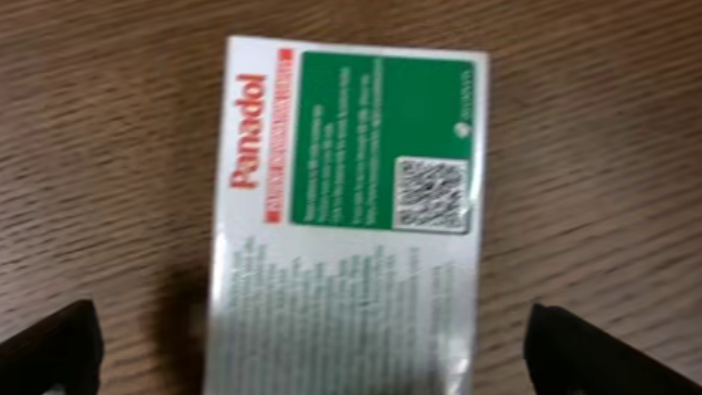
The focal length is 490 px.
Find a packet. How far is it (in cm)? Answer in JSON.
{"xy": [349, 188], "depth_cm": 9.1}
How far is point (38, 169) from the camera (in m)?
0.115
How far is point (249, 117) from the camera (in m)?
0.094
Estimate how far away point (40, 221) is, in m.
0.114
